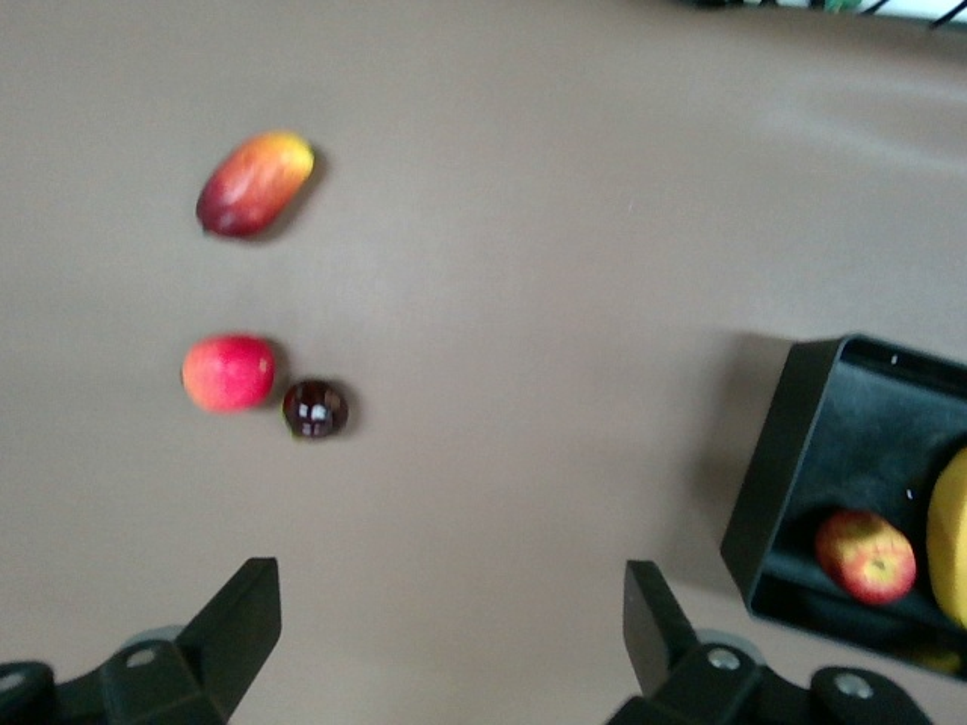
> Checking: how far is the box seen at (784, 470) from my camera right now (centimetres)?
47.7 cm
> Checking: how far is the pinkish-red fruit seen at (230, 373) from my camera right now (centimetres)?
52.0 cm
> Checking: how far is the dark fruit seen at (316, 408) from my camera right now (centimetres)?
53.3 cm
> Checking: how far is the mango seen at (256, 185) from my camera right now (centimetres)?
51.5 cm
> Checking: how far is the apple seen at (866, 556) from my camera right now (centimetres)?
49.4 cm
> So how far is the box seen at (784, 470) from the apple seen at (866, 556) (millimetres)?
111 mm
